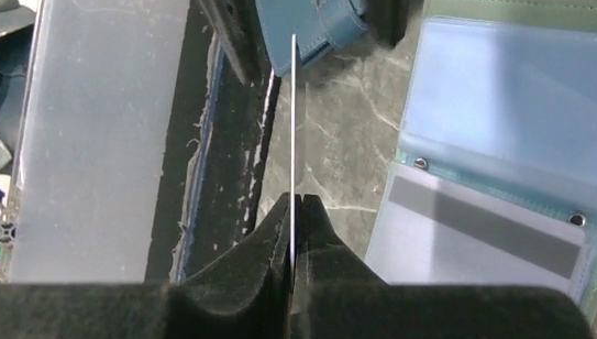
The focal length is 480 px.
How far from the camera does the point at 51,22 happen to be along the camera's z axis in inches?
25.71

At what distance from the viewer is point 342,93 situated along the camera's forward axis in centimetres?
27.0

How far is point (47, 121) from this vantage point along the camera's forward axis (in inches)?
24.77

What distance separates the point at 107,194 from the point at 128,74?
12.0cm

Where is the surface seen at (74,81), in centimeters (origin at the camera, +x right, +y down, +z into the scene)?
(-26.5, -10.4, 56.9)

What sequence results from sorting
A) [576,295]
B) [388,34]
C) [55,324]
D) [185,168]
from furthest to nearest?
1. [185,168]
2. [576,295]
3. [388,34]
4. [55,324]

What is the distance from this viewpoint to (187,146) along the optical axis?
37.3 cm

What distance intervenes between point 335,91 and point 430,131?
76mm

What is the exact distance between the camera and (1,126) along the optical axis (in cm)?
93.3

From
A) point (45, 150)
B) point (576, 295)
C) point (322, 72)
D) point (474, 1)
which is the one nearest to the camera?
point (576, 295)

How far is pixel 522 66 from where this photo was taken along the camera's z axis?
18.5 cm

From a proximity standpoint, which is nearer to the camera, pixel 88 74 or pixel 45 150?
pixel 88 74

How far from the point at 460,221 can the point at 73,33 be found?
1.807ft

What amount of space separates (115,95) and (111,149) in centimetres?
5.4

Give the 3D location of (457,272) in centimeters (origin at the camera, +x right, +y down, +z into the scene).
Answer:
(6.8, 4.3, 20.2)

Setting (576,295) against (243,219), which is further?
(243,219)

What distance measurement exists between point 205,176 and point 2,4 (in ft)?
2.658

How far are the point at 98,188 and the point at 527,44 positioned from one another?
1.426 feet

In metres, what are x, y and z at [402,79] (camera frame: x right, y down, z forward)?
(0.054, -0.046, 0.241)

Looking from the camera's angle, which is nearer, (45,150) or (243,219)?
(243,219)

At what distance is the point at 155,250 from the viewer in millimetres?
398

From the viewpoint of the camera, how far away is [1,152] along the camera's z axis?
0.951 m

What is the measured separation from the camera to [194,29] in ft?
1.249
